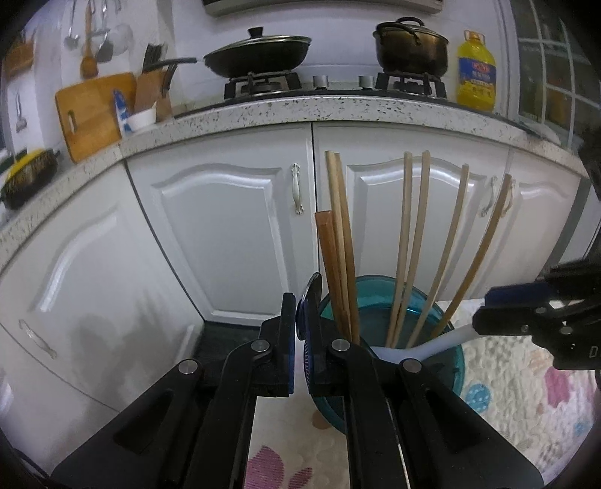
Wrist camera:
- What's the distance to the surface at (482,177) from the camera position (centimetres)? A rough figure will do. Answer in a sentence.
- The distance between the lens and the surface at (482,177) is 36 cm.
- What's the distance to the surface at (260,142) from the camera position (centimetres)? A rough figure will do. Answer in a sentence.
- The distance between the lens and the surface at (260,142) is 39 cm.
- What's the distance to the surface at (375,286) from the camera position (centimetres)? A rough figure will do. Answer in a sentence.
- The distance between the lens and the surface at (375,286) is 17 cm.
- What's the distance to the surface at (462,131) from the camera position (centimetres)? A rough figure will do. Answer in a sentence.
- The distance between the lens and the surface at (462,131) is 30 cm.
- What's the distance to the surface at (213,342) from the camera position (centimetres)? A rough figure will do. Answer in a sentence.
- The distance between the lens and the surface at (213,342) is 77 cm.
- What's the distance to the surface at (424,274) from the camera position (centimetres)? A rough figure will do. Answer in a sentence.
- The distance between the lens and the surface at (424,274) is 56 cm.
